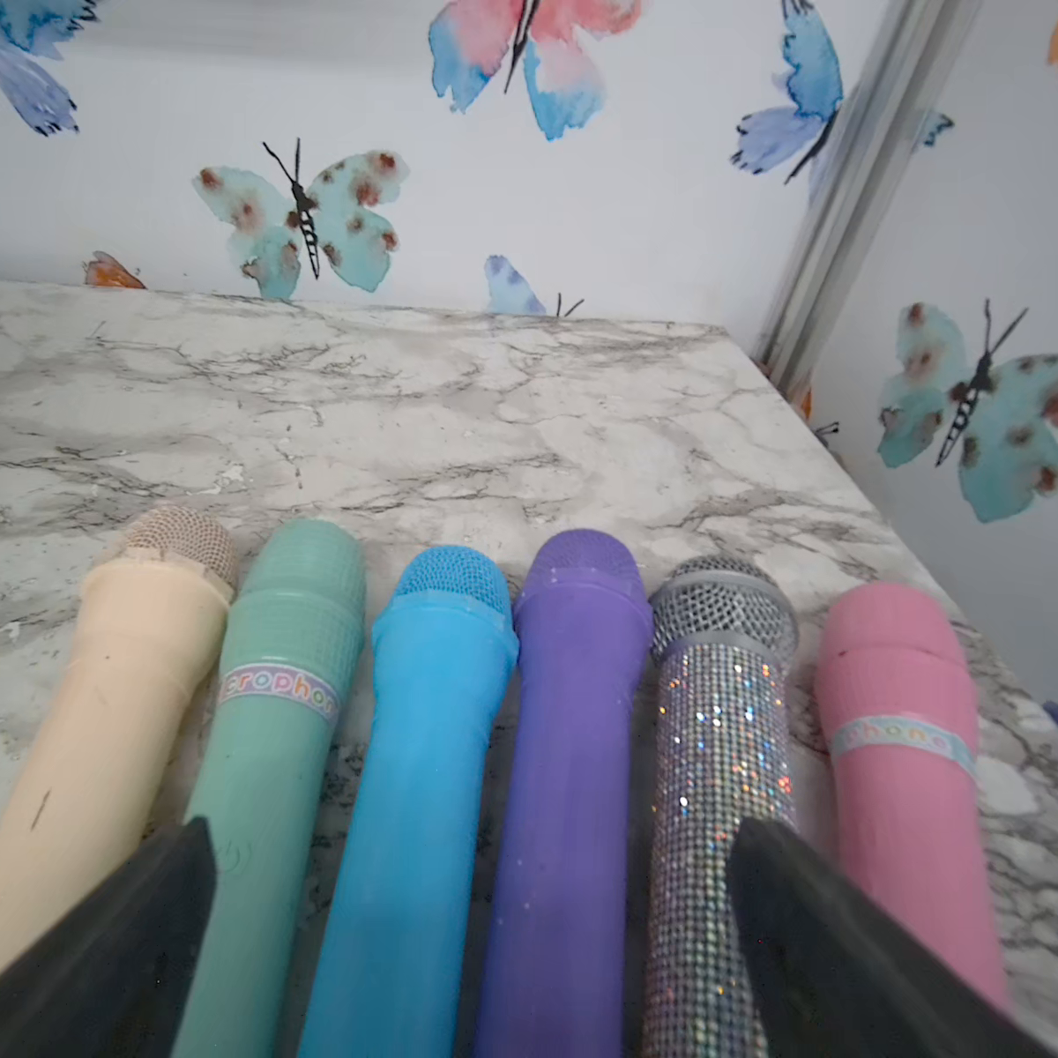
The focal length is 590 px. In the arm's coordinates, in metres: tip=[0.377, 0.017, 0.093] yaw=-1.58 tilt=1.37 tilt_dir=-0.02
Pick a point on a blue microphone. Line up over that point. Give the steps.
Blue microphone: pixel (389, 975)
Where the gripper would land: (436, 985)
Error right in the image ≈ -0.010 m
Error up in the image ≈ 0.001 m
Image right, in the arm's axes = (cos(yaw), sin(yaw)) = (cos(-1.58), sin(-1.58)) = (-0.009, -1.000)
Image up, in the arm's axes = (-sin(yaw), cos(yaw)) = (1.000, -0.009)
Move = error right · image right + error up · image up = -0.010 · (-0.009, -1.000) + 0.001 · (1.000, -0.009) = (0.001, 0.010) m
New position = tip + move = (0.377, 0.017) + (0.001, 0.010) = (0.378, 0.027) m
Length of the move = √(0.001² + 0.010²) = 0.010 m
Lined up before the move (within 0.02 m)? 0.010 < 0.02, so yes
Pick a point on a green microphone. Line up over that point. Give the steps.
Green microphone: pixel (294, 622)
Where the gripper would land: (436, 985)
Error right in the image ≈ -0.047 m
Error up in the image ≈ 0.082 m
Image right, in the arm's axes = (cos(yaw), sin(yaw)) = (cos(-1.58), sin(-1.58)) = (-0.009, -1.000)
Image up, in the arm's axes = (-sin(yaw), cos(yaw)) = (1.000, -0.009)
Move = error right · image right + error up · image up = -0.047 · (-0.009, -1.000) + 0.082 · (1.000, -0.009) = (0.082, 0.046) m
New position = tip + move = (0.377, 0.017) + (0.082, 0.046) = (0.459, 0.063) m
Length of the move = √(0.082² + 0.046²) = 0.094 m
Lined up before the move (within 0.02 m)? 0.094 ≥ 0.02, so no
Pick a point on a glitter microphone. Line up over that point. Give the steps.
Glitter microphone: pixel (724, 648)
Where the gripper would land: (436, 985)
Error right in the image ≈ 0.089 m
Error up in the image ≈ 0.085 m
Image right, in the arm's axes = (cos(yaw), sin(yaw)) = (cos(-1.58), sin(-1.58)) = (-0.009, -1.000)
Image up, in the arm's axes = (-sin(yaw), cos(yaw)) = (1.000, -0.009)
Move = error right · image right + error up · image up = 0.089 · (-0.009, -1.000) + 0.085 · (1.000, -0.009) = (0.084, -0.090) m
New position = tip + move = (0.377, 0.017) + (0.084, -0.090) = (0.461, -0.073) m
Length of the move = √(0.084² + (-0.090)²) = 0.123 m
Lined up before the move (within 0.02 m)? 0.123 ≥ 0.02, so no
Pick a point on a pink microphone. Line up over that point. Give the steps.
Pink microphone: pixel (894, 685)
Where the gripper would land: (436, 985)
Error right in the image ≈ 0.143 m
Error up in the image ≈ 0.076 m
Image right, in the arm's axes = (cos(yaw), sin(yaw)) = (cos(-1.58), sin(-1.58)) = (-0.009, -1.000)
Image up, in the arm's axes = (-sin(yaw), cos(yaw)) = (1.000, -0.009)
Move = error right · image right + error up · image up = 0.143 · (-0.009, -1.000) + 0.076 · (1.000, -0.009) = (0.075, -0.144) m
New position = tip + move = (0.377, 0.017) + (0.075, -0.144) = (0.452, -0.127) m
Length of the move = √(0.075² + (-0.144)²) = 0.162 m
Lined up before the move (within 0.02 m)? 0.162 ≥ 0.02, so no
